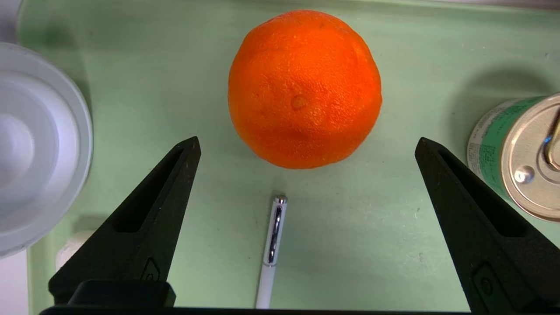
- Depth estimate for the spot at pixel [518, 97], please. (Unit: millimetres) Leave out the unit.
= 184
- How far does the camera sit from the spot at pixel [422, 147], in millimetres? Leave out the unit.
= 124
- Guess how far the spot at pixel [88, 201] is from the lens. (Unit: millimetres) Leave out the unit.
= 207
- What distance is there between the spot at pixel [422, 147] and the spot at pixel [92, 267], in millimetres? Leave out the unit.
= 125
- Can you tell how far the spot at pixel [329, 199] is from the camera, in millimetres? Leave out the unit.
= 197
